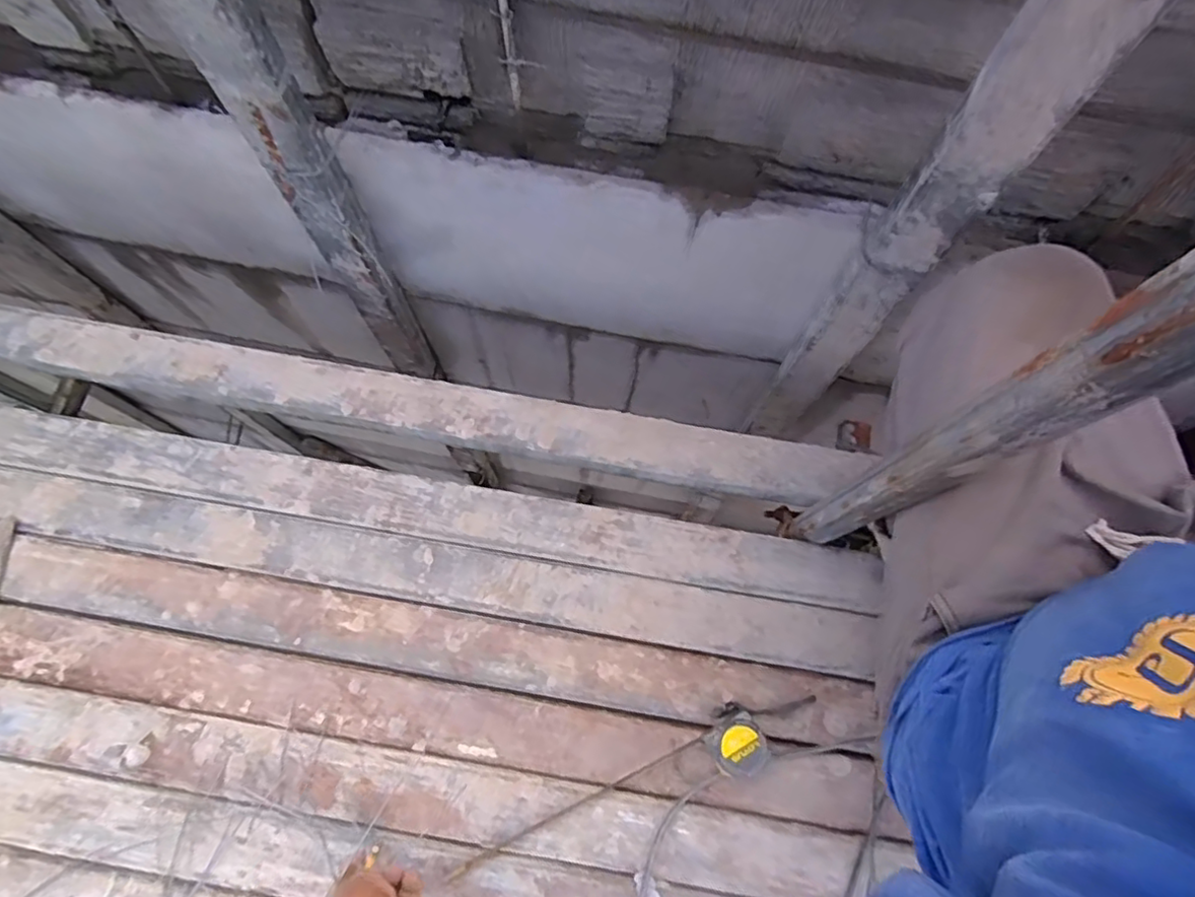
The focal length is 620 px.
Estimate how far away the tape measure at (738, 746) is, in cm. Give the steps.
Edges: (721, 713), (757, 771)
Physical span ≈ 7.6 cm
Span in the image = √((757 − 721)² + (771 − 713)²) = 68 px
Depth = focal length × physical span ÷ span in the image = 620 × 7.6 ÷ 68 = 69.3 cm
